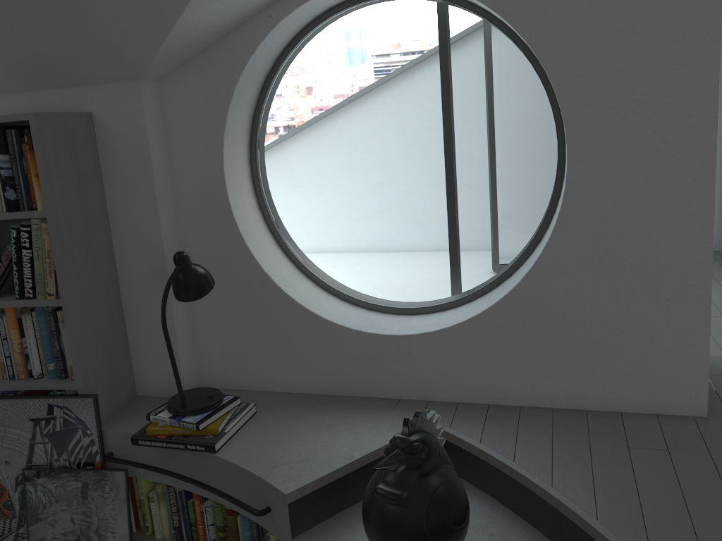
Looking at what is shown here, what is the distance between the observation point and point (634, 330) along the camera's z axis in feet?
7.99

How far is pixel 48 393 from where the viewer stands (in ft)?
9.38

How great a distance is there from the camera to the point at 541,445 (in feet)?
7.59

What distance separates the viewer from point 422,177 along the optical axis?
75.0ft

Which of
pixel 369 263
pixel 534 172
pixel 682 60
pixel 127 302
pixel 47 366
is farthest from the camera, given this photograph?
pixel 534 172

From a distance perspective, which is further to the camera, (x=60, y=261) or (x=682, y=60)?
(x=60, y=261)

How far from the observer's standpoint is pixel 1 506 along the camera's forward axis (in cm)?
281

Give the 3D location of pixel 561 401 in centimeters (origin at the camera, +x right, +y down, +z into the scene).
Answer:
(83, 62, 258)

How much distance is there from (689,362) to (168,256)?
2.23 m

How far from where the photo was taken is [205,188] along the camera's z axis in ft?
9.37

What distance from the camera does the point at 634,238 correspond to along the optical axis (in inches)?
93.1

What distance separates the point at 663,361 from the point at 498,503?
847mm

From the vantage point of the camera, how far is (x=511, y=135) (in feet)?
156

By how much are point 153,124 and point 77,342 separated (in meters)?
1.00

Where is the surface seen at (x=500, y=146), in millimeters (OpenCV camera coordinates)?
(10735, -8053, 47938)

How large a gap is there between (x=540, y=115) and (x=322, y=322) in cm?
4735

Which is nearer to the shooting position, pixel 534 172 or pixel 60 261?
pixel 60 261

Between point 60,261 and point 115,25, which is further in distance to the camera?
point 60,261

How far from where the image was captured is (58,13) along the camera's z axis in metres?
2.32

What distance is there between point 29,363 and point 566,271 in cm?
237

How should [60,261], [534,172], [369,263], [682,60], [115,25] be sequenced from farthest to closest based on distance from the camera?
[534,172], [369,263], [60,261], [115,25], [682,60]

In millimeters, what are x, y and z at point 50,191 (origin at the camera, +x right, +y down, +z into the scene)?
(-1264, -247, 2544)

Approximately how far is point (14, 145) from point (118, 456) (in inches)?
54.4
